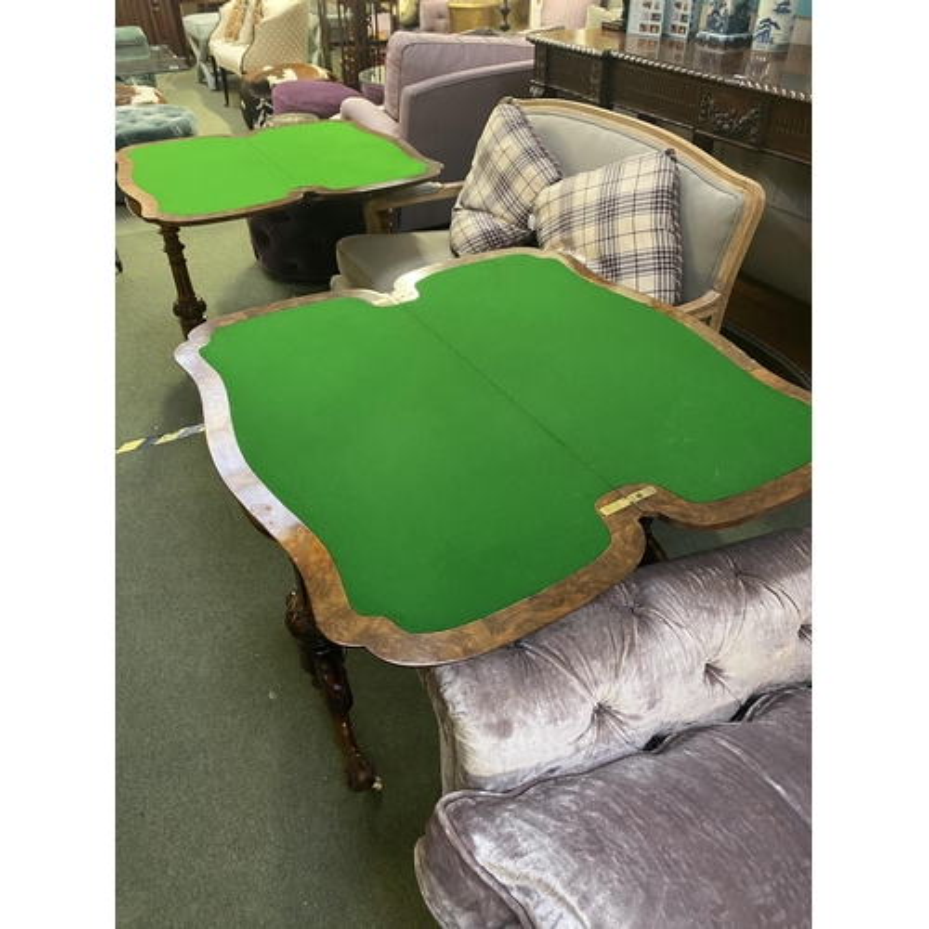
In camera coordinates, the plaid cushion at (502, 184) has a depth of 345 cm.
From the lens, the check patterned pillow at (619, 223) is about 304 cm away.
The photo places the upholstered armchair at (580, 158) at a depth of 336 cm.
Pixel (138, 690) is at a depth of 272 cm.
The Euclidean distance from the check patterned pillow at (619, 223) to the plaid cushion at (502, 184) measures 57 cm.
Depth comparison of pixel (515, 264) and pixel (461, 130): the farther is pixel (461, 130).
